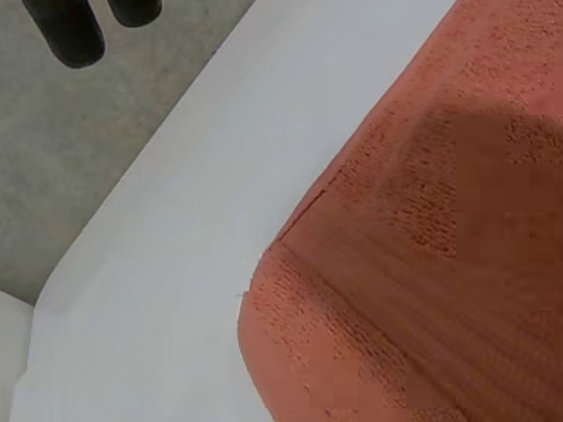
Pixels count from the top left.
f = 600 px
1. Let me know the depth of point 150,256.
Its depth is about 42.4 cm.
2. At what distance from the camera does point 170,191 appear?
Roughly 47.2 cm from the viewpoint.
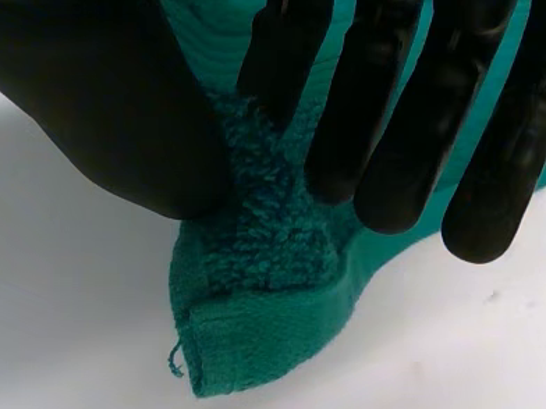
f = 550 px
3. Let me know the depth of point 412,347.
Its depth is about 22.8 cm.
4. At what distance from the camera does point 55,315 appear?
Roughly 19.0 cm from the viewpoint.
